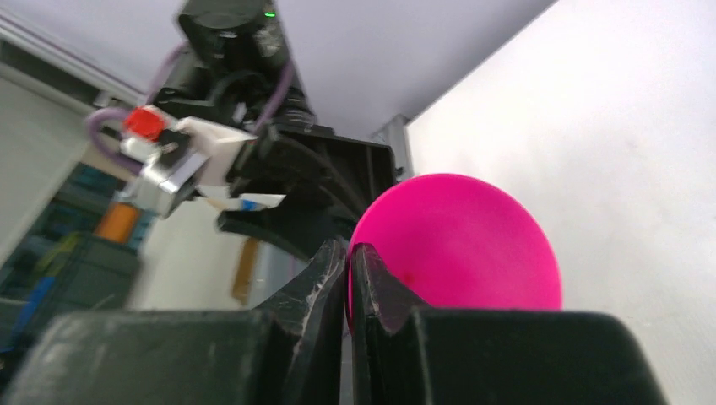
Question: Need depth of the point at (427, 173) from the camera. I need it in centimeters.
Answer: The distance from the camera to the point at (427, 173) is 59.8 cm.

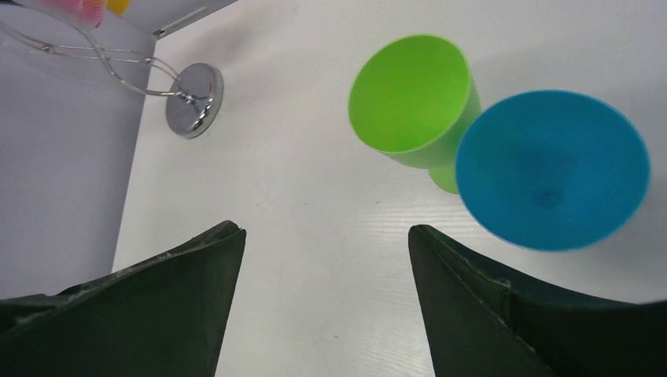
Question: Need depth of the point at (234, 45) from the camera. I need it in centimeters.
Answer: The distance from the camera to the point at (234, 45) is 61.8 cm.

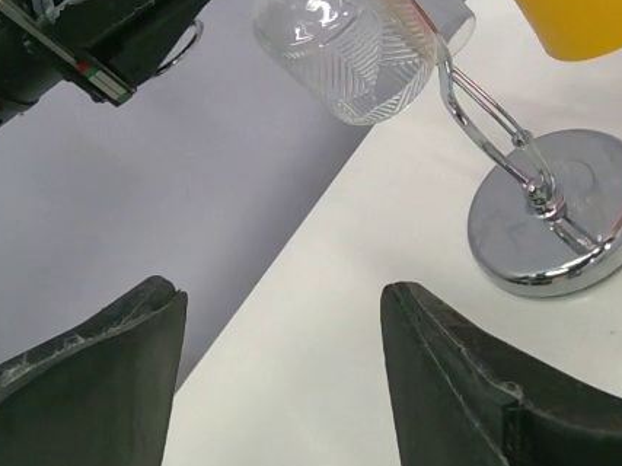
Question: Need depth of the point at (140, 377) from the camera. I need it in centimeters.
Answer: The distance from the camera to the point at (140, 377) is 10.8 cm.

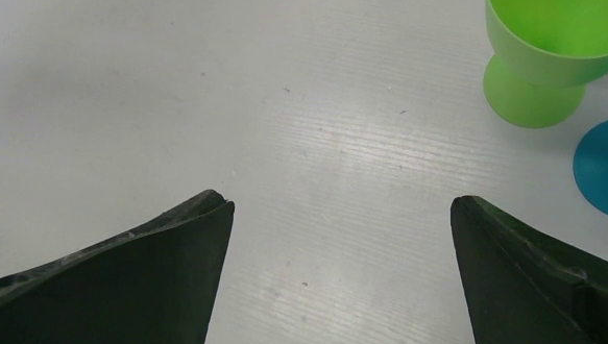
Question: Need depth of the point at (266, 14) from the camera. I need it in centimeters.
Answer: The distance from the camera to the point at (266, 14) is 42.8 cm.

